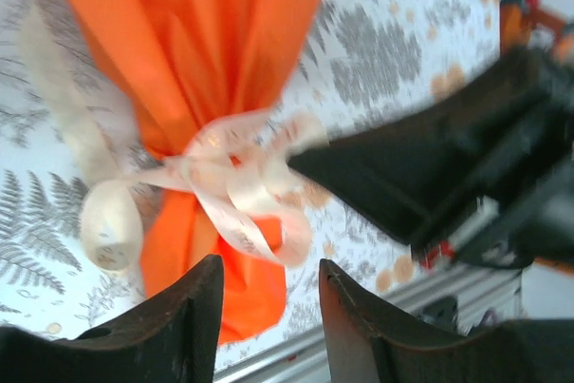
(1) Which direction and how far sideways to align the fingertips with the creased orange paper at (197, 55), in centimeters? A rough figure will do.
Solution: left 5
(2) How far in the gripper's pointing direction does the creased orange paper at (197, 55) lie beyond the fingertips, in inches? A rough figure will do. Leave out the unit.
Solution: 7
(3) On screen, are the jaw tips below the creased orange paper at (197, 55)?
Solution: yes
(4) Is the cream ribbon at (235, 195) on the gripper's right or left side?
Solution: left
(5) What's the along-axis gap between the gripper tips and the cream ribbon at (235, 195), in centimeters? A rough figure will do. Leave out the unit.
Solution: 8
